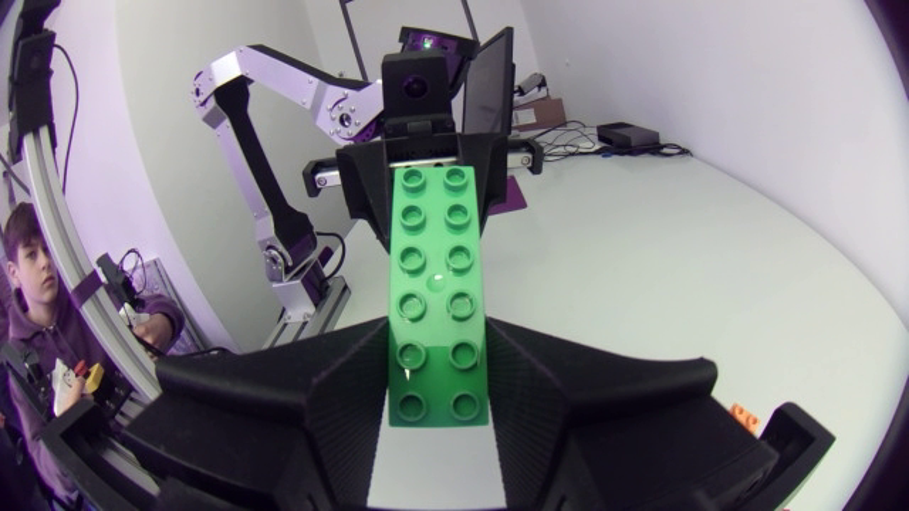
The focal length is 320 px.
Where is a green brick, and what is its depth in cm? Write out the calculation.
Position in the image: (436, 312)
Endpoints: (389, 298), (481, 295)
Apparent span = sqrt((481 - 389)^2 + (298 - 295)^2) = 92 px
True span: about 3.1 cm
Depth = focal length * true span / apparent span = 320 * 3.1 / 92 = 10.8 cm
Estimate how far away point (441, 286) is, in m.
0.110
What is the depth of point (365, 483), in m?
0.069
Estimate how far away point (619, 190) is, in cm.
63.2
